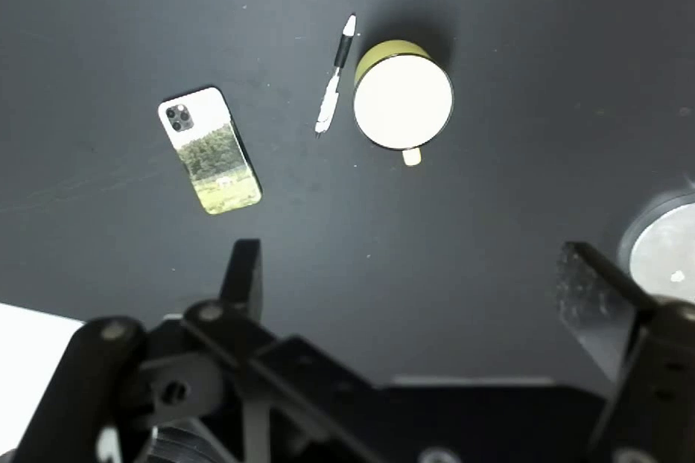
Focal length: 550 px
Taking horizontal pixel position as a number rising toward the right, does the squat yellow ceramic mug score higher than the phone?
yes
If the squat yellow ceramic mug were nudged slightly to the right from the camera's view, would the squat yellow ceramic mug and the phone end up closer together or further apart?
further apart
